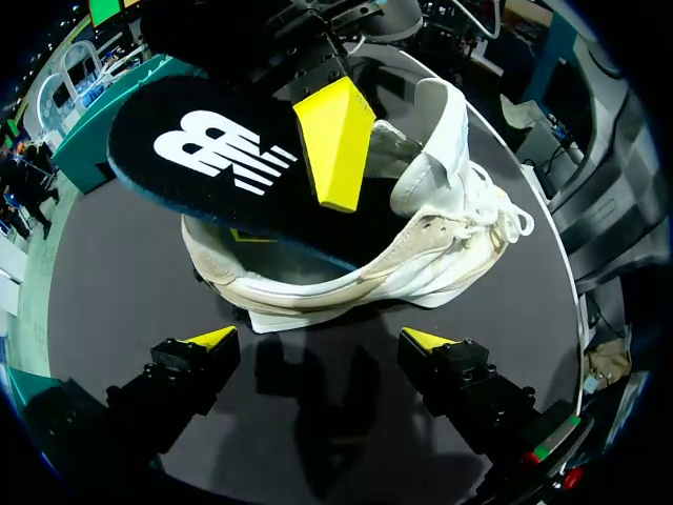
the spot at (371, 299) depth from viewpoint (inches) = 5.0
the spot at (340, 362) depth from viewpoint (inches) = 6.5
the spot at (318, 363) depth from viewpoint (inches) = 6.5
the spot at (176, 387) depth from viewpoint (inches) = 1.8
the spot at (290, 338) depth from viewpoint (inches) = 6.8
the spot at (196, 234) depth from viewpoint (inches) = 3.3
